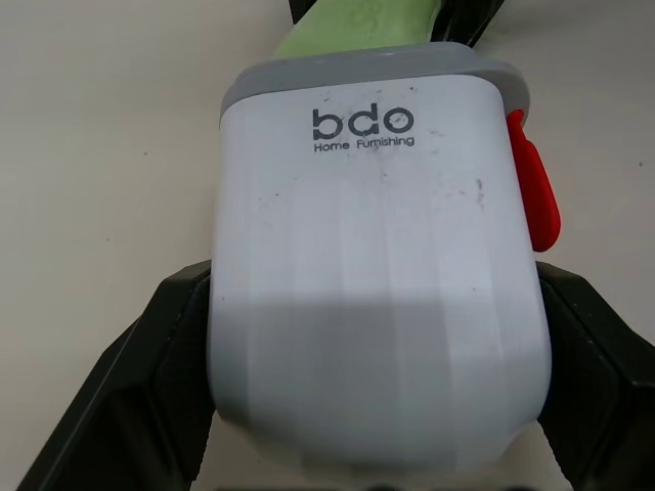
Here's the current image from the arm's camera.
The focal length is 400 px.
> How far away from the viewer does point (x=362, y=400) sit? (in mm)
63
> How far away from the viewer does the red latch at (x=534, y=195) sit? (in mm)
88
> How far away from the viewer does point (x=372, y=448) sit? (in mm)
63
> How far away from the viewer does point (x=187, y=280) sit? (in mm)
78
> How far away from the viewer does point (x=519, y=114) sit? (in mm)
92
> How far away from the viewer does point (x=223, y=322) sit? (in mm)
68
